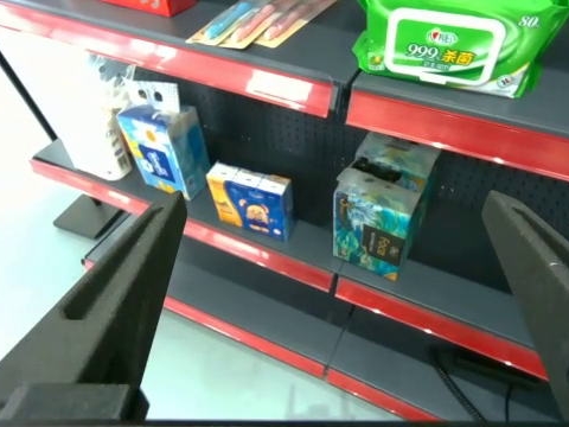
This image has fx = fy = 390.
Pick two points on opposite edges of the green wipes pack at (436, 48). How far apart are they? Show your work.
Physical size ≈ 21.2 cm
Endpoints: (353, 48), (544, 48)
Size in pixels = 544 − 353 = 191 px
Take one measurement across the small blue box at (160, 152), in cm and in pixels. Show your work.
Physical size ≈ 15.3 cm
Endpoints: (135, 160), (202, 141)
Size in pixels = √((202 − 135)² + (160 − 141)²) = 70 px
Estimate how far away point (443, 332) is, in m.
0.678
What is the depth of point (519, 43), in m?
0.373
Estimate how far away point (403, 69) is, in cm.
43.7
